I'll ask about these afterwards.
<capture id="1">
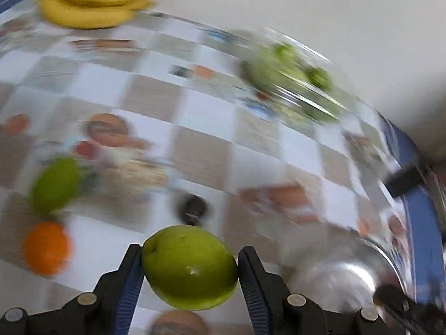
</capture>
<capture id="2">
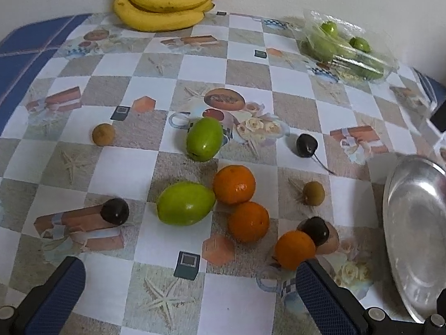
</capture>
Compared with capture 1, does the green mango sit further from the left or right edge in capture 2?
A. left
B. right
A
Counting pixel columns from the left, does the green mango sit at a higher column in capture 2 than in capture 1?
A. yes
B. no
A
